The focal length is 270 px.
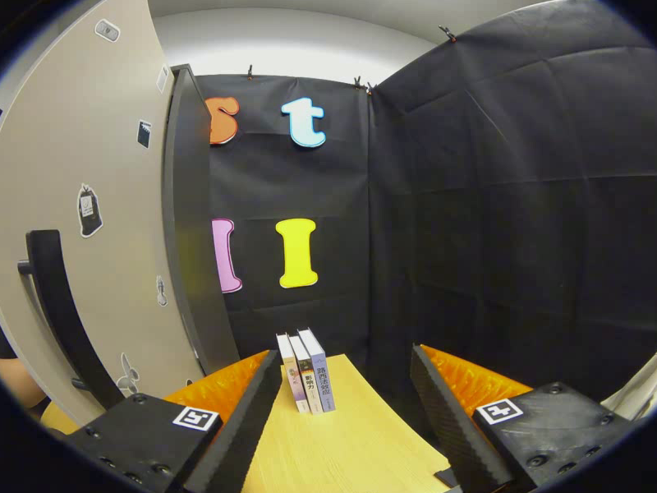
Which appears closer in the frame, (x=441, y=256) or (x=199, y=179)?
(x=199, y=179)

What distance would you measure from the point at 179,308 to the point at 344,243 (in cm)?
80.0

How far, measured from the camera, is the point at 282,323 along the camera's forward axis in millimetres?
1039

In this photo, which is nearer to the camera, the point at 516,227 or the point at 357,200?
the point at 516,227

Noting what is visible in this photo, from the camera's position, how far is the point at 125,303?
211mm

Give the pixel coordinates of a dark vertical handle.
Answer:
(60,310)

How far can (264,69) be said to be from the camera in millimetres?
921

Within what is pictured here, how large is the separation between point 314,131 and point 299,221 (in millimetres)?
440

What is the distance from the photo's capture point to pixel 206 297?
20.55 inches

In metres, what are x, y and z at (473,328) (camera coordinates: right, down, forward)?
(0.411, 0.273, 0.639)

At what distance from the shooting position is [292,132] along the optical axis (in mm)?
981

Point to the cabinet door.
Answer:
(76,203)

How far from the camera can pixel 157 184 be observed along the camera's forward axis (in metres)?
0.342

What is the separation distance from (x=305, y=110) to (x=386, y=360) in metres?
1.298

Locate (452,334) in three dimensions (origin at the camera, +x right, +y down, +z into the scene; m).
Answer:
(0.385, 0.317, 0.717)

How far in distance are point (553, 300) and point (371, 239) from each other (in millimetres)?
810

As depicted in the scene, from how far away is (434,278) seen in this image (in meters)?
0.797

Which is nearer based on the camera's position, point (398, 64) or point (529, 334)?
point (529, 334)

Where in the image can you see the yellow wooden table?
(339, 458)

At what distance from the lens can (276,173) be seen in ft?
3.213
